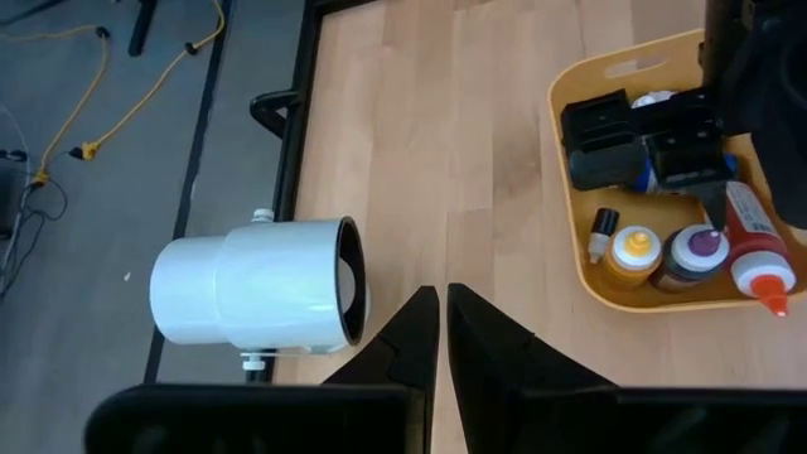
I'm about to grab the big white cylinder at (275, 307). How wide is it? Report lengths in mm. Answer: 95
The big white cylinder at (275, 307) — real length? Report lengths in mm. Answer: 170
Which of these two is further from the camera: the purple-tipped, the big white cylinder at (275, 307)? Answer: big white cylinder
